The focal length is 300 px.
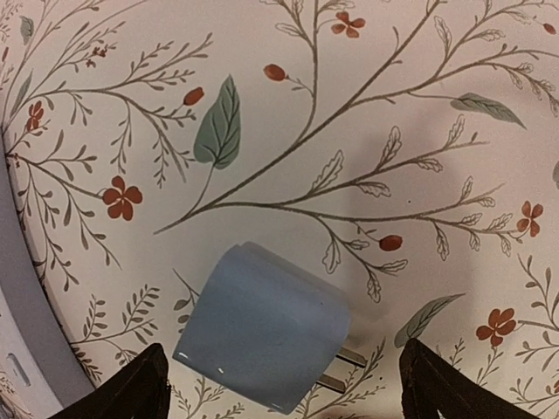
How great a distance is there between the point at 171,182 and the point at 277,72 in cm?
5.5

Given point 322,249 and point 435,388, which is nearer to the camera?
point 435,388

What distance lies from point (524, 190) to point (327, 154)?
8.1 cm

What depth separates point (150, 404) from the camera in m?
0.08

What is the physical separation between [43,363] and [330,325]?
0.431 feet

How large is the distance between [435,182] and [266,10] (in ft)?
0.29

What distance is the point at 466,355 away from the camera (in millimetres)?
96

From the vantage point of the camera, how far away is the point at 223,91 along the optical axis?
100 millimetres

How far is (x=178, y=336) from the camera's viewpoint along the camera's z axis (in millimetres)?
109

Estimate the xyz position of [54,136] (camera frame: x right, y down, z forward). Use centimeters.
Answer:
(-10.7, -3.4, 11.0)

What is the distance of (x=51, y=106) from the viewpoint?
11.0cm

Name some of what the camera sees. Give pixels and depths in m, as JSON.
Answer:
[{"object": "pale blue two-prong plug", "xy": [263, 327], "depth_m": 0.079}]

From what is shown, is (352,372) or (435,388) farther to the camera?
(352,372)

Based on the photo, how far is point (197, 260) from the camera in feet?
0.35

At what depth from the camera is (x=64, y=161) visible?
0.361 feet

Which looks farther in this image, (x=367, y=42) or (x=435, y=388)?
(x=367, y=42)

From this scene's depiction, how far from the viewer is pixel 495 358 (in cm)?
9.5

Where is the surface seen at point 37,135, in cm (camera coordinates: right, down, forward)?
(-12.2, -3.6, 11.2)
